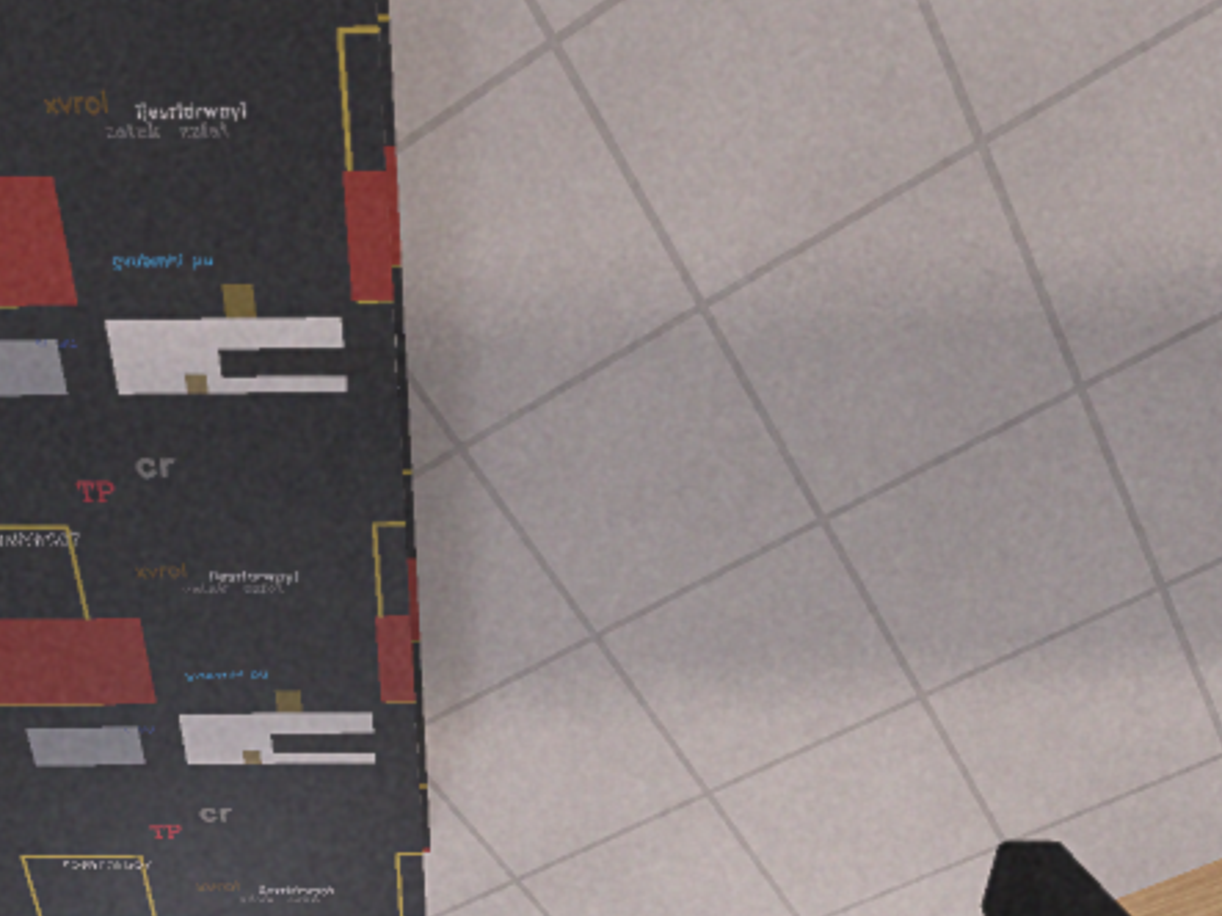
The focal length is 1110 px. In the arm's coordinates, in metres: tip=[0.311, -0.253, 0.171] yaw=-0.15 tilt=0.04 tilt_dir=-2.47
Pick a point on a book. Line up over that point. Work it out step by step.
Book: pixel (23, 373)
Going straight down, the gripper lands at: (473, 484)
Offset right in the image ≈ -0.062 m
Offset up in the image ≈ 0.027 m
Image right, in the arm's axes = (cos(yaw), sin(yaw)) = (cos(-0.15), sin(-0.15)) = (0.989, -0.149)
Image up, in the arm's axes = (-sin(yaw), cos(yaw)) = (0.149, 0.989)
Move = offset right × image right + offset up × image up = -0.062 × (0.989, -0.149) + 0.027 × (0.149, 0.989) = (-0.057, 0.036) m
New position = tip + move = (0.311, -0.253) + (-0.057, 0.036) = (0.254, -0.217) m
Length of the move = √((-0.057)² + 0.036²) = 0.067 m
Lined up to begin with (within 0.02 m)? 0.067 ≥ 0.02, so no
